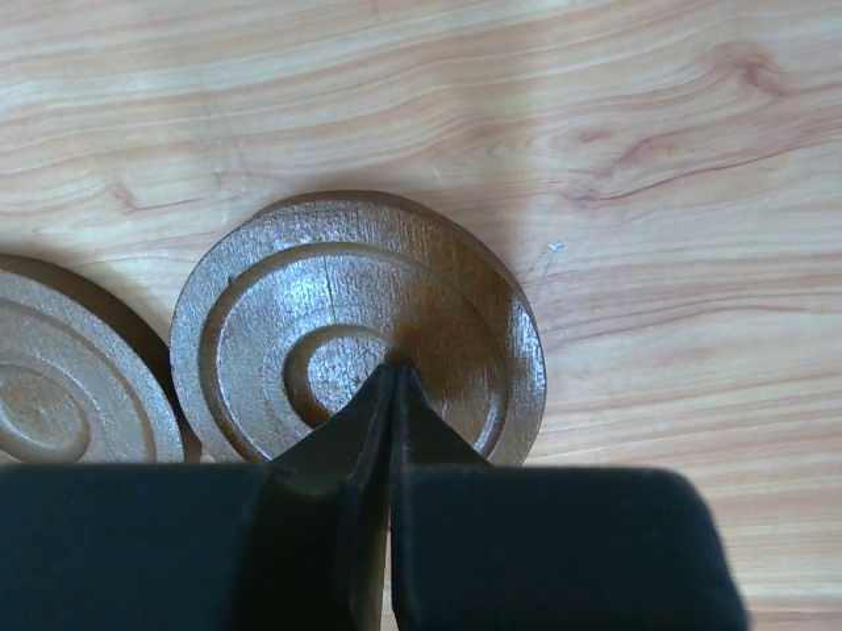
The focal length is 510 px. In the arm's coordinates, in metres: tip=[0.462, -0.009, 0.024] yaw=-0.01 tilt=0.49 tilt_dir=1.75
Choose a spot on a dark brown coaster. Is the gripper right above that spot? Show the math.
Dark brown coaster: at (344, 281)
Going straight down, the gripper lands at: (397, 369)
Offset right in the image ≈ -0.012 m
Offset up in the image ≈ 0.030 m
Image right, in the arm's axes = (cos(yaw), sin(yaw)) = (cos(-0.01), sin(-0.01)) = (1.000, -0.010)
Image up, in the arm's axes = (-sin(yaw), cos(yaw)) = (0.010, 1.000)
Move = offset right · image right + offset up · image up = -0.012 · (1.000, -0.010) + 0.030 · (0.010, 1.000) = (-0.012, 0.030) m
Target = tip + move = (0.462, -0.009) + (-0.012, 0.030) = (0.450, 0.021) m
Distance to move = √((-0.012)² + 0.030²) = 0.032 m
Lined up (within 0.02 m)? 0.032 ≥ 0.02, so no
